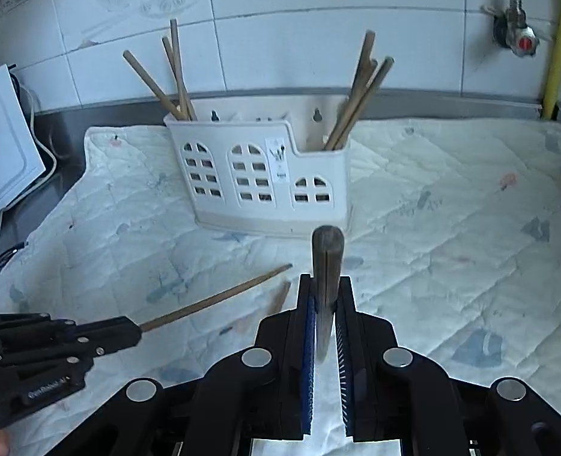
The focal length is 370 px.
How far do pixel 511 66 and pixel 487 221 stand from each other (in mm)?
202

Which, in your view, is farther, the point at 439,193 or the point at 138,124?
the point at 138,124

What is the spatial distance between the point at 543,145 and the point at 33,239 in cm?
74.2

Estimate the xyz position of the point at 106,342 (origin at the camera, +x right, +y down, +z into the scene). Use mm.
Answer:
(-118, 78, 222)

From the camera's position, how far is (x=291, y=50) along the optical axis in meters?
0.447

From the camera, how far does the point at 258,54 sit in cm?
46.3

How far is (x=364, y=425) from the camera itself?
69 millimetres

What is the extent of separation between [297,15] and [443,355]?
1.372 feet

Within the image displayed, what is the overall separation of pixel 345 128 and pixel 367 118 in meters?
0.159

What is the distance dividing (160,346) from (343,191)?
240 mm

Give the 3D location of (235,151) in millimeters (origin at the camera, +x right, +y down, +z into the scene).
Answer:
(-46, -76, 364)

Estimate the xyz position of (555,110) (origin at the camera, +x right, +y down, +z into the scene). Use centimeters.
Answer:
(35.0, -14.5, 35.8)

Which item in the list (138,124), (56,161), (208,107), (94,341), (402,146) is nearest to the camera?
(94,341)

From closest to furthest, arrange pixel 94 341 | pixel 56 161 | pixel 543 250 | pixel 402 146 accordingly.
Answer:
pixel 94 341
pixel 543 250
pixel 402 146
pixel 56 161

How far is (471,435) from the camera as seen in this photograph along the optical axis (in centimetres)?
6.4

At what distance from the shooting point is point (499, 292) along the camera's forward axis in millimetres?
304

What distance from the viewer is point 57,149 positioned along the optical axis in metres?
0.694

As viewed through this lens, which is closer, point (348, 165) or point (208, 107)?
point (348, 165)

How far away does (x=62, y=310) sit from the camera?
1.218ft

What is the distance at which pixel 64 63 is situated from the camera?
0.563m

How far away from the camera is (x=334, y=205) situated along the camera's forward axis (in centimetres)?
38.5

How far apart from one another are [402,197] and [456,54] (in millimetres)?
195

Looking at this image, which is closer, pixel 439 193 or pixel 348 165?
pixel 348 165
